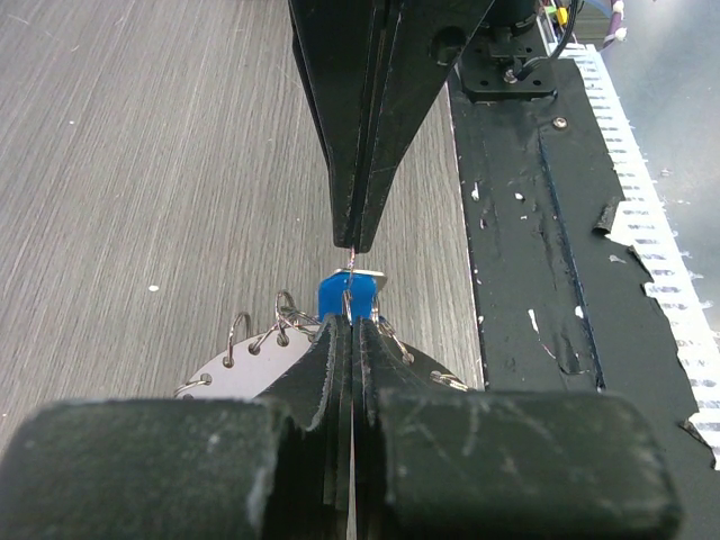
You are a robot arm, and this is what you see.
[request] What is the distance between the camera and the point at (282, 37) in metres? Reply in plain English.
[reply] The depth is 0.382 m.
[request] Is the point at (487, 195) or the point at (95, 513) the nearer one? Reply in plain English.
[reply] The point at (95, 513) is in front.
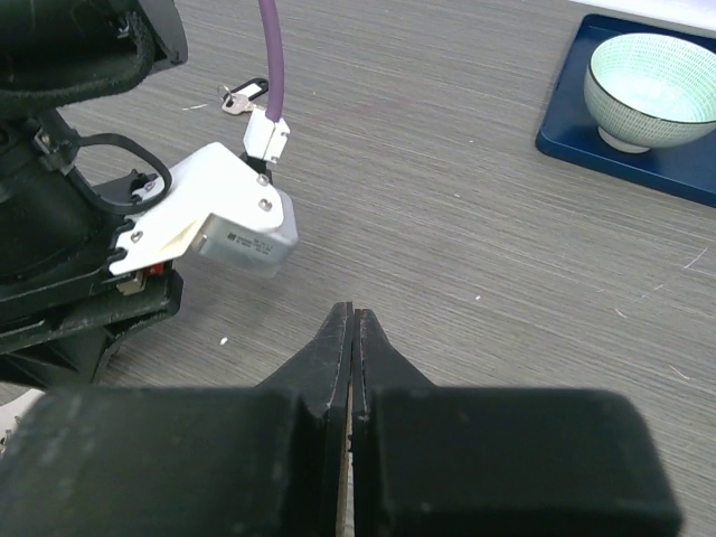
[request] What is the distance between the camera and the point at (531, 73) in metres? Reply in plain English.
[reply] The depth is 0.427 m.
[request] Is the point at (426, 29) or the point at (22, 197) the nearer one? Reply in plain English.
[reply] The point at (22, 197) is in front.
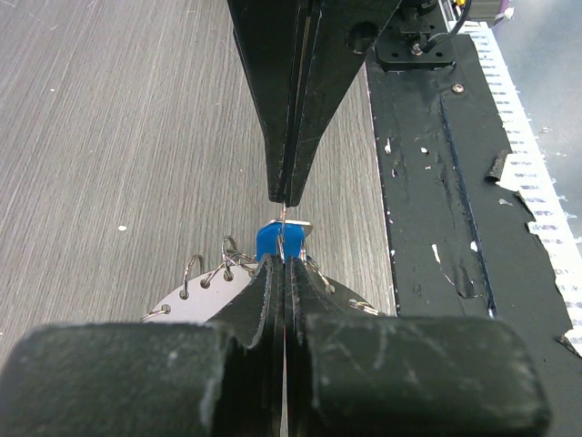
[request] What is the distance between the camera and the point at (155, 29) in metres? Reply in plain English.
[reply] The depth is 0.364 m.
[request] Is the point at (198, 368) or the point at (149, 52) the nearer one? Reply in plain English.
[reply] The point at (198, 368) is in front.
